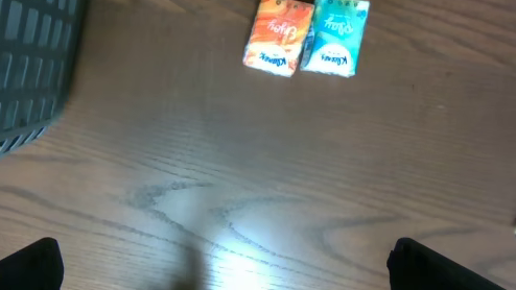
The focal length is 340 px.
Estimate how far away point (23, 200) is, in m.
0.402
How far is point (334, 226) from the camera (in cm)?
38.6
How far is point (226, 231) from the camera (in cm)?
39.3
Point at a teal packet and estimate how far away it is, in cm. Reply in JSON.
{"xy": [334, 38], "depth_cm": 32.5}
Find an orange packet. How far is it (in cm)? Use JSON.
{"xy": [280, 27], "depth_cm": 33.1}
